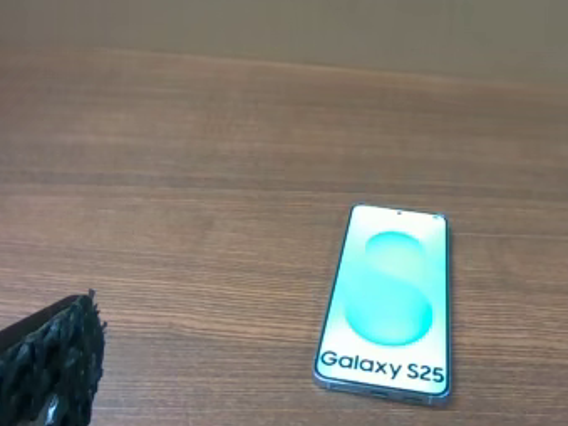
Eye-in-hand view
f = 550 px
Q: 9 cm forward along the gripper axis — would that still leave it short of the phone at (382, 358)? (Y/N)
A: Y.
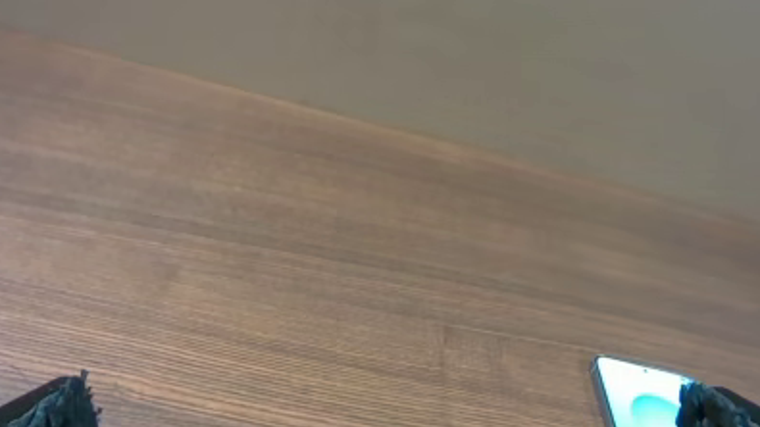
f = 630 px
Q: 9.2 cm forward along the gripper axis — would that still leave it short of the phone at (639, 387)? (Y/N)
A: Y.
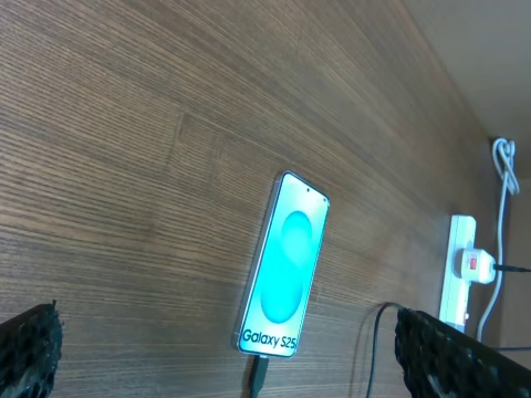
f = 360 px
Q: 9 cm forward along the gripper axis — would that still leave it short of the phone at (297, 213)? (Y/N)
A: Y.
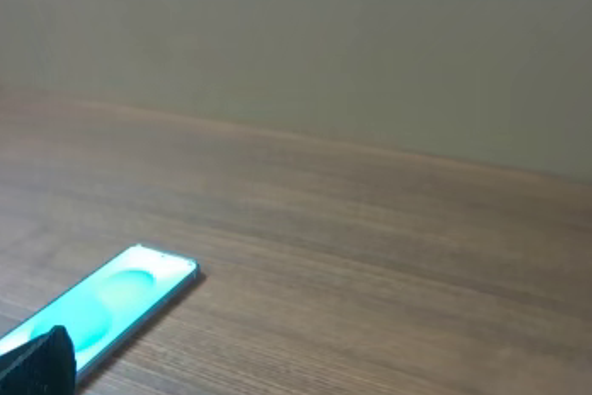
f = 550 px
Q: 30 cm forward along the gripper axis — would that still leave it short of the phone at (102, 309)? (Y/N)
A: N.
